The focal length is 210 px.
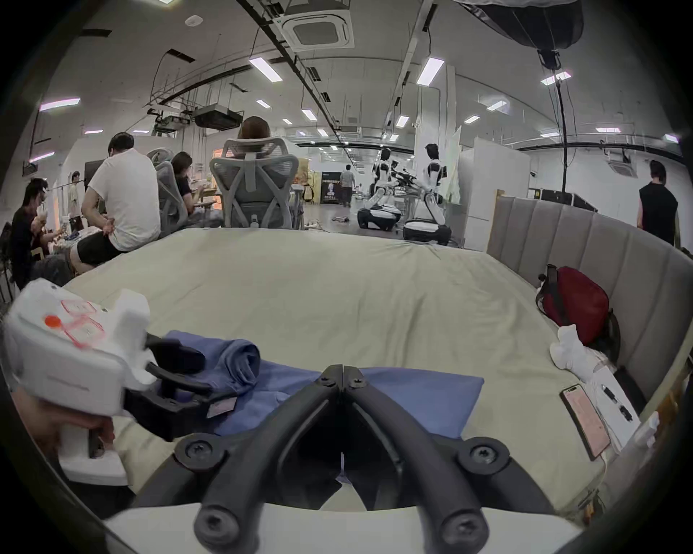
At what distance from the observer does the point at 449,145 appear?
3056 millimetres

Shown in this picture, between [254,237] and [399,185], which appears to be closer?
[254,237]

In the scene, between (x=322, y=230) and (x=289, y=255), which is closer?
(x=289, y=255)

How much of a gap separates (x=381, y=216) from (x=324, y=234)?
2.69 metres

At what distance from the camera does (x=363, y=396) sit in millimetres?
79

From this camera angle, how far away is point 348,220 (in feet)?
14.14

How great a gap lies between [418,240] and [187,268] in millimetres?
2740

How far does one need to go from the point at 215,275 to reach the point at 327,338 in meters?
0.41

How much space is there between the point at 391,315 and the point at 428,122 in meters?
6.27

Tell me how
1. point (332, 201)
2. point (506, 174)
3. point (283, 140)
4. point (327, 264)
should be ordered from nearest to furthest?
point (327, 264) < point (283, 140) < point (506, 174) < point (332, 201)

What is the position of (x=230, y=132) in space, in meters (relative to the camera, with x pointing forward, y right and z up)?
(5.269, -4.071, 5.082)

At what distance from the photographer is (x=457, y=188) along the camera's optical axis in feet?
9.60

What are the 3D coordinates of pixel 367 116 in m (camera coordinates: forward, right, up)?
(6.322, 0.813, 6.215)

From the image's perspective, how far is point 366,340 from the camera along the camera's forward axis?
343 millimetres

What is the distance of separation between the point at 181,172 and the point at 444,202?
3.31 metres

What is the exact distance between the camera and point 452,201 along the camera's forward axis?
2971 mm

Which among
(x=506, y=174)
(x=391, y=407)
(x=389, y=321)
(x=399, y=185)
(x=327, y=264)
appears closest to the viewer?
(x=391, y=407)

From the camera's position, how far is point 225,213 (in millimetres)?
1181

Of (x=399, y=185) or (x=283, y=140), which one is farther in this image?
(x=399, y=185)

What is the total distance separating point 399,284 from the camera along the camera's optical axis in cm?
56.0

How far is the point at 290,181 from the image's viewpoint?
110.7 centimetres

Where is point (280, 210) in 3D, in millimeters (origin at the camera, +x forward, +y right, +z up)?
(1246, -430, 437)

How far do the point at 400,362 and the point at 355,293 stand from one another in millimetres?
227
